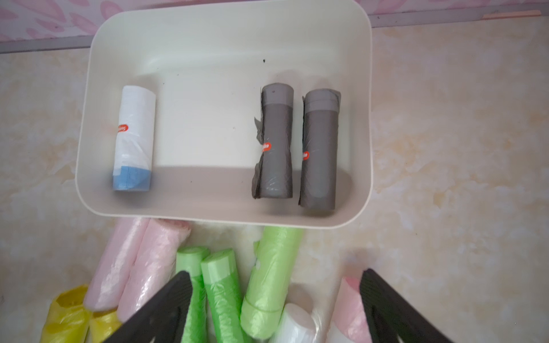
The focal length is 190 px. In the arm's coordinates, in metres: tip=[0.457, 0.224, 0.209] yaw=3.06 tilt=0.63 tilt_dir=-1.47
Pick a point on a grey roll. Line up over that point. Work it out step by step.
Grey roll: pixel (321, 100)
Where the gripper would land: (288, 235)
Gap right in the image ~ 0.044 m
Gap up in the image ~ 0.162 m
Image right, in the arm's axes = (cos(yaw), sin(yaw)) = (cos(3.06), sin(3.06)) = (-0.997, 0.082)
Image up, in the arm's axes = (-sin(yaw), cos(yaw)) = (-0.082, -0.997)
Move = gap right * image right + gap up * image up = 0.044 * (-0.997, 0.082) + 0.162 * (-0.082, -0.997) = (-0.057, -0.158) m
Target = tip + move = (0.457, 0.224) + (-0.057, -0.158) = (0.400, 0.066) m
Distance to move = sqrt((-0.057)**2 + (-0.158)**2) = 0.168 m
Lined up already (within 0.02 m)? 0.168 >= 0.02, so no
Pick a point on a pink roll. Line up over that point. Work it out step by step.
Pink roll: pixel (109, 280)
Where the gripper would land: (288, 235)
Gap right in the image ~ -0.244 m
Gap up in the image ~ -0.063 m
Image right, in the arm's axes = (cos(yaw), sin(yaw)) = (cos(3.06), sin(3.06)) = (-0.997, 0.082)
Image up, in the arm's axes = (-sin(yaw), cos(yaw)) = (-0.082, -0.997)
Move = gap right * image right + gap up * image up = -0.244 * (-0.997, 0.082) + (-0.063) * (-0.082, -0.997) = (0.248, 0.043) m
Target = tip + move = (0.457, 0.224) + (0.248, 0.043) = (0.705, 0.267) m
Distance to move = sqrt(0.248**2 + 0.043**2) = 0.252 m
Lined up already (within 0.02 m)? 0.252 >= 0.02, so no
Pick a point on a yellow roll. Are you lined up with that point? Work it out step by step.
Yellow roll: pixel (65, 326)
Where the gripper would land: (288, 235)
Gap right in the image ~ -0.304 m
Gap up in the image ~ -0.122 m
Image right, in the arm's axes = (cos(yaw), sin(yaw)) = (cos(3.06), sin(3.06)) = (-0.997, 0.082)
Image up, in the arm's axes = (-sin(yaw), cos(yaw)) = (-0.082, -0.997)
Move = gap right * image right + gap up * image up = -0.304 * (-0.997, 0.082) + (-0.122) * (-0.082, -0.997) = (0.313, 0.097) m
Target = tip + move = (0.457, 0.224) + (0.313, 0.097) = (0.770, 0.321) m
Distance to move = sqrt(0.313**2 + 0.097**2) = 0.328 m
Lined up (within 0.02 m)? 0.328 >= 0.02, so no
